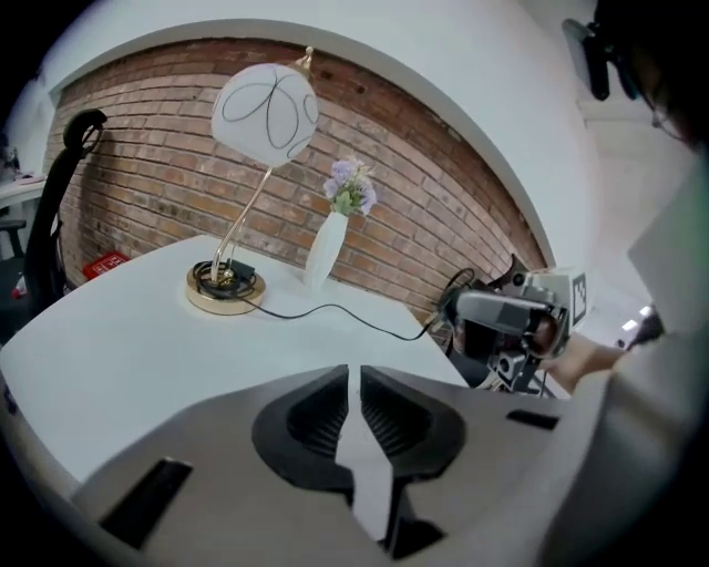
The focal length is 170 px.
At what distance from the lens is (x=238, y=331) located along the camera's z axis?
22.6cm

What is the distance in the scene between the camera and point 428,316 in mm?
790

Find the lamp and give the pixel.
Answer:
(267,112)

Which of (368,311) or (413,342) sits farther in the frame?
(368,311)

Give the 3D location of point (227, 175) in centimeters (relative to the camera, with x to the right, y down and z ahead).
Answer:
(-39.6, -33.9, 39.6)

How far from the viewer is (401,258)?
2.063 ft

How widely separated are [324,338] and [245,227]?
44.4cm

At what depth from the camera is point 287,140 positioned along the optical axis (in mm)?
146

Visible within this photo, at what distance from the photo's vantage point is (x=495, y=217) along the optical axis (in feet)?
2.088

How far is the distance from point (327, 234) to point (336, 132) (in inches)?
13.48

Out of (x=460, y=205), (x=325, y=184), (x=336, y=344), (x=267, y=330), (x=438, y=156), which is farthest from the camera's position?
(x=460, y=205)

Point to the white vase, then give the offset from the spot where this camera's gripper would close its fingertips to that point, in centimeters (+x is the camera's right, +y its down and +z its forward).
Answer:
(324, 254), offset (-8.6, -12.9, 31.5)

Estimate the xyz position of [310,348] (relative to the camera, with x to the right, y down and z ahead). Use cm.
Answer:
(-7.4, 11.2, 27.1)

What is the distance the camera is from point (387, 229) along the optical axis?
1.874 feet

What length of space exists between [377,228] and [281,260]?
34.7 centimetres

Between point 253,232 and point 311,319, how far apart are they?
14.57 inches

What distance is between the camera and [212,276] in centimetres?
20.6

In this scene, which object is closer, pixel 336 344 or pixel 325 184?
pixel 336 344

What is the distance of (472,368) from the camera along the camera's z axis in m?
0.690
